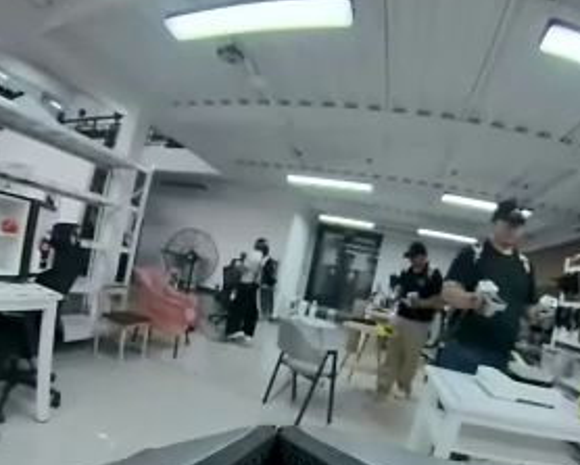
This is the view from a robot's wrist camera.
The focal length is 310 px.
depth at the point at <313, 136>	3945 millimetres
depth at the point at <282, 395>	2549 millimetres
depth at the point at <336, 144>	4046 millimetres
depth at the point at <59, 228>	1749 millimetres
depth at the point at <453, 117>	2851 millimetres
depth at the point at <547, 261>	4231 millimetres
